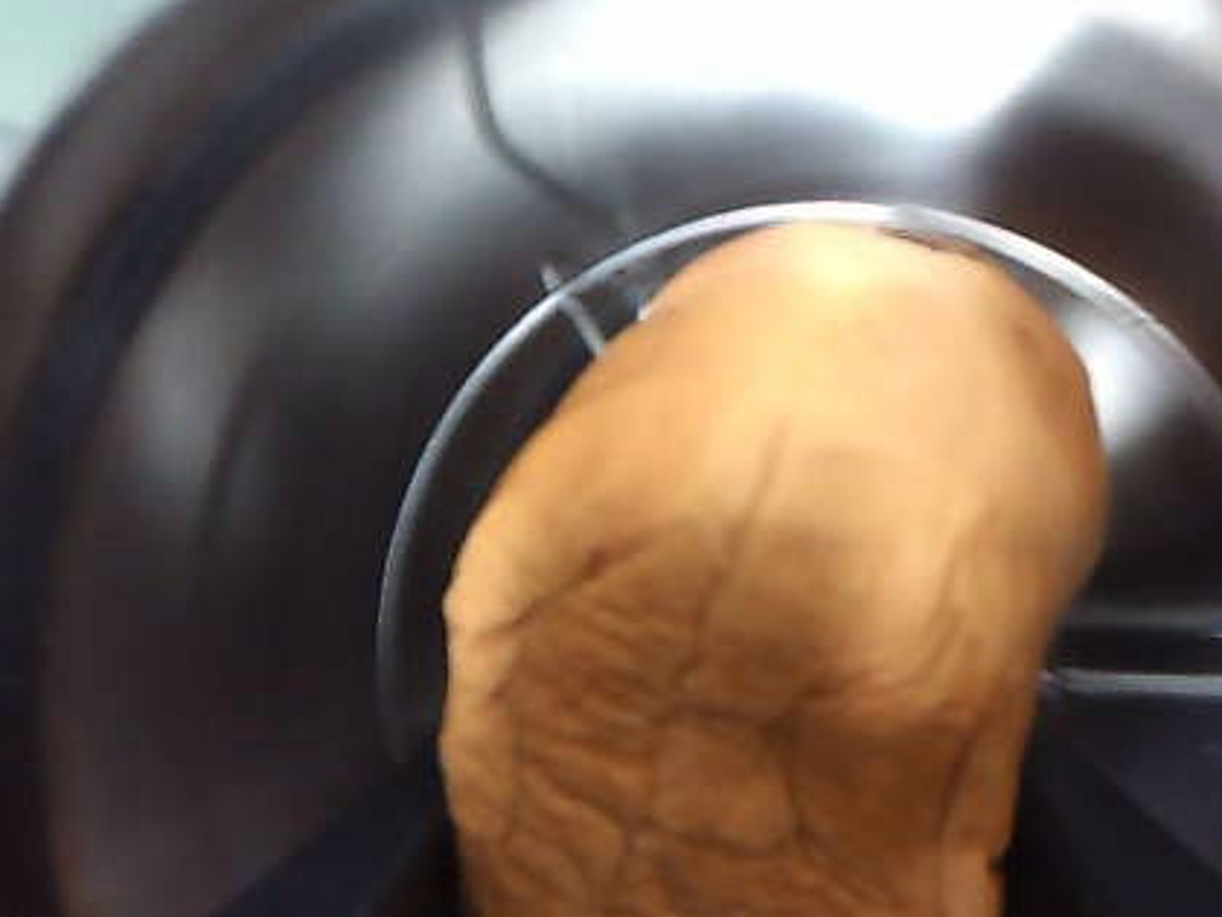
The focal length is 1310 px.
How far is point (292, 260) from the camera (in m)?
0.163
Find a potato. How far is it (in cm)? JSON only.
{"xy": [760, 595], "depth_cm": 8.9}
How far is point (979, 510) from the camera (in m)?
0.090
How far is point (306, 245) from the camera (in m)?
0.163
